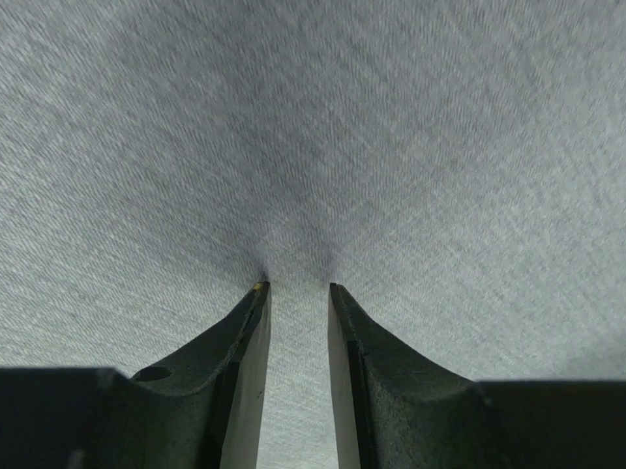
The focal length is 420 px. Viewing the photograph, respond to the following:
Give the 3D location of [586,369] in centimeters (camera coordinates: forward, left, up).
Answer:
(26.8, -17.2, -8.5)

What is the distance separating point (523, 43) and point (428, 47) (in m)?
0.028

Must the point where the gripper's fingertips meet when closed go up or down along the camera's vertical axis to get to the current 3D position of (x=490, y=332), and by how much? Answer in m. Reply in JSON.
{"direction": "down", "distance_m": 0.028}

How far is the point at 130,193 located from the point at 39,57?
0.039 m

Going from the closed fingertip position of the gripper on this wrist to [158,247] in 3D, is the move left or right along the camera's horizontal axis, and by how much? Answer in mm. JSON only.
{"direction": "left", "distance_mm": 43}

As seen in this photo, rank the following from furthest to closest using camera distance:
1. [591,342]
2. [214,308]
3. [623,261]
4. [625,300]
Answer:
[591,342], [625,300], [623,261], [214,308]

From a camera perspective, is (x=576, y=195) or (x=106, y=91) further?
(x=576, y=195)

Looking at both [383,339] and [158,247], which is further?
[158,247]

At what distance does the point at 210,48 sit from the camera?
0.097m

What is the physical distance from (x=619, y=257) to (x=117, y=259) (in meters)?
0.209

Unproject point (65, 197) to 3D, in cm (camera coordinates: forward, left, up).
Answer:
(11.3, 6.7, 1.0)

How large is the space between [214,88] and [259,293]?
6.1 centimetres

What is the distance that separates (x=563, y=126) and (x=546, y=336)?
0.134 meters

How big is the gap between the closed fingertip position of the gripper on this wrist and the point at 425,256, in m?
0.051

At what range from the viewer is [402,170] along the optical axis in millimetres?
133

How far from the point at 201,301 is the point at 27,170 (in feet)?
0.226

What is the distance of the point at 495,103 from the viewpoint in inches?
4.91

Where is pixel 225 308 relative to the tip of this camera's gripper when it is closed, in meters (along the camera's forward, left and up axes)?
(0.007, 0.027, -0.007)

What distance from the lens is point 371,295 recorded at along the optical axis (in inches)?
6.71

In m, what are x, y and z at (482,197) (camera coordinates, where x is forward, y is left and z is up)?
(0.148, -0.059, 0.013)

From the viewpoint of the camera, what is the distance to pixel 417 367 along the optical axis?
78 millimetres

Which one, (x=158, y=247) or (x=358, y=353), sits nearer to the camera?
(x=358, y=353)

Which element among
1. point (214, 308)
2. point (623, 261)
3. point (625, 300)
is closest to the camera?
point (214, 308)

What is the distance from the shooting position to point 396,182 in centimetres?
13.6

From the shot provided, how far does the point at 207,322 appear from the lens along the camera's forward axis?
6.26 inches

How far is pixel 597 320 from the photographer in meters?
0.228

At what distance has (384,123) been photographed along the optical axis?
12.1 centimetres
